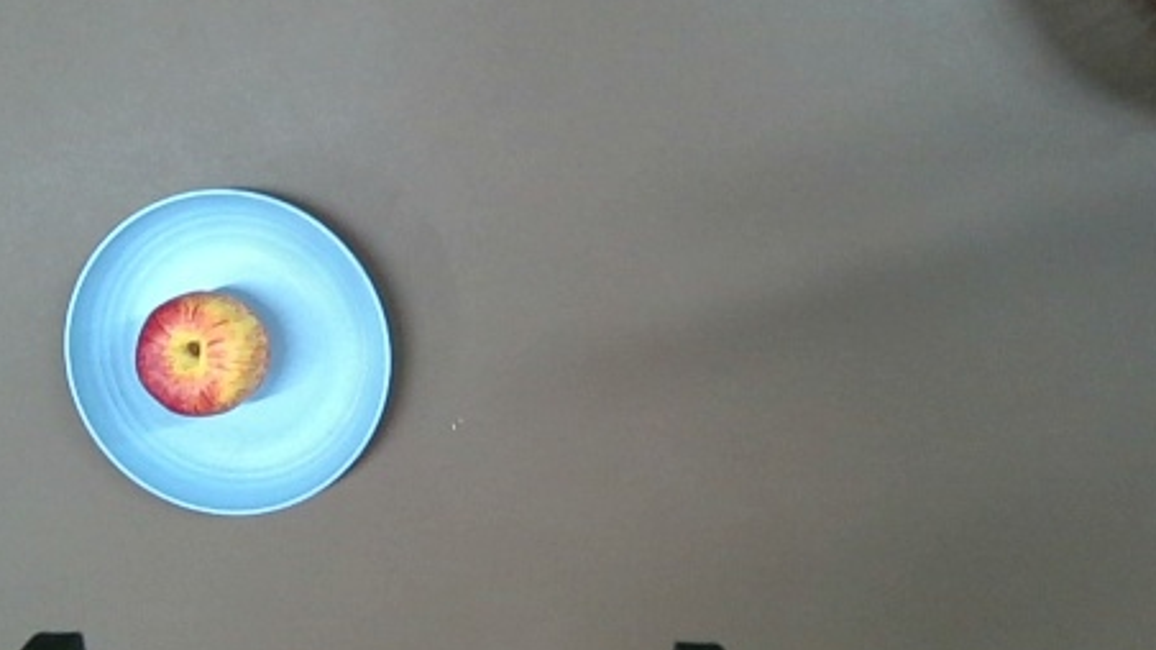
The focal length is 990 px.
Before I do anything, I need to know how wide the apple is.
About 2.9 inches

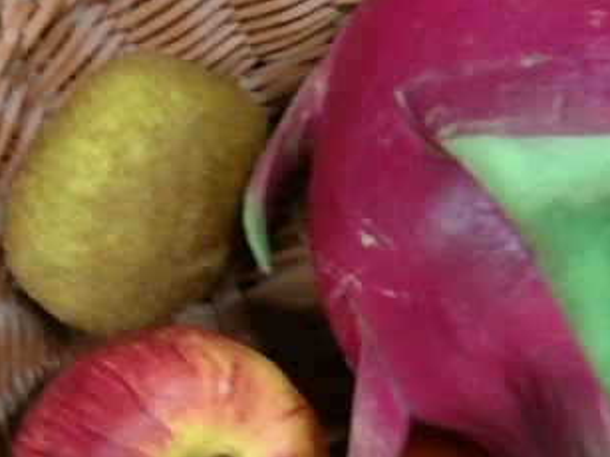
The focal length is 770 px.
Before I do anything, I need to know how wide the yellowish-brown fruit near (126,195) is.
About 2.0 inches

